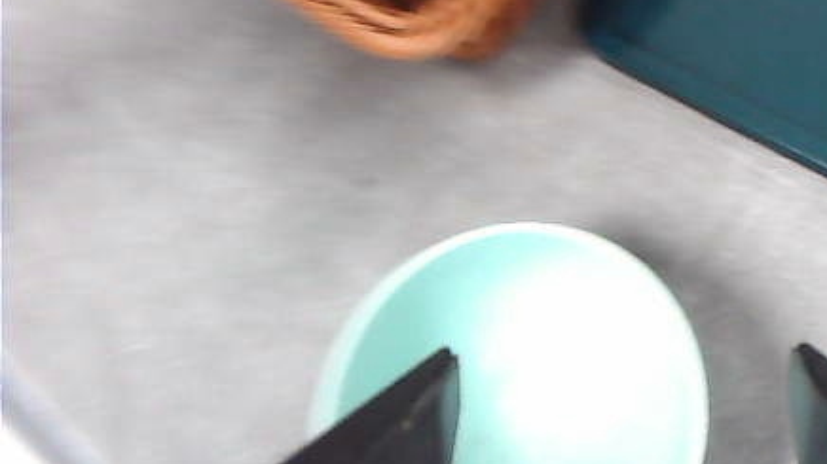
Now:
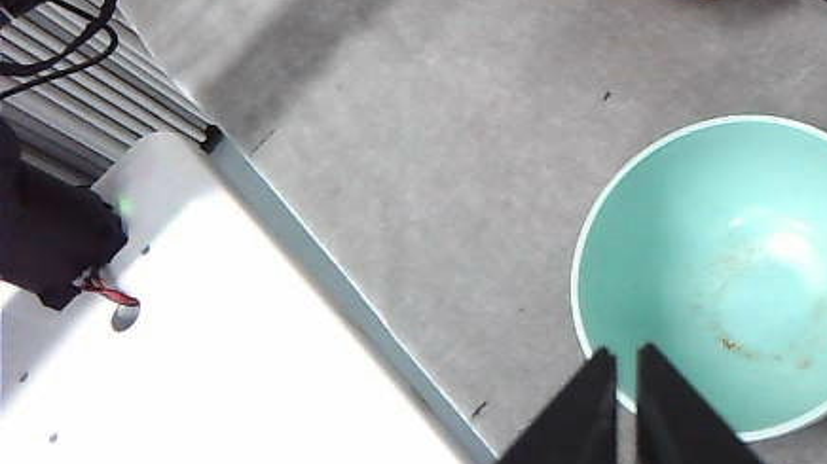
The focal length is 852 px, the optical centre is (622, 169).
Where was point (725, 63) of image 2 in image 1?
[500, 138]
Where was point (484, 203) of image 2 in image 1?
[224, 325]
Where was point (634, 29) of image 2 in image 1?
[393, 99]
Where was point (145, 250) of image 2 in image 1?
out of view
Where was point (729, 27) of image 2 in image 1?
[501, 95]
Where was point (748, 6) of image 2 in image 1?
[521, 70]
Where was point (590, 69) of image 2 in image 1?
[345, 150]
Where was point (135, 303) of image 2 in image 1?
out of view
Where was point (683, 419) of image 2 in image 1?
on the gripper
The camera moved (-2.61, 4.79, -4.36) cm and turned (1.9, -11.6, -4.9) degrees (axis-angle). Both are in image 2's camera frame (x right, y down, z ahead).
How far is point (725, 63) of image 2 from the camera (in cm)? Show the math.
In image 1: (500, 138)
Lens distortion: small
With the camera's turn undone = (500, 138) rotated by (-1.9, 11.6, 4.9) degrees = (675, 164)
Disparity in y = 164 - 63 = 101 px
Pixels from centre = 164 - 169 = -5 px
Depth = (focal length * move down - pixels from centre * move ahead) / disparity = (852 * 4.79 - (-5) * (-4.36)) / 101 = (4081.08 - 21.8) / 101 = 4059.28 / 101 = 40.2 cm
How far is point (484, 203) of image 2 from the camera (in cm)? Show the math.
In image 1: (224, 325)
Lens distortion: small
With the camera's turn undone = (224, 325) rotated by (-1.9, 11.6, 4.9) degrees = (405, 317)
Disparity in y = 317 - 203 = 114 px
Pixels from centre = 317 - 169 = 148 px
Depth = (focal length * move down - pixels from centre * move ahead) / disparity = (852 * 4.79 - 148 * (-4.36)) / 114 = (4081.08 - (-645.28)) / 114 = 4726.36 / 114 = 41.5 cm
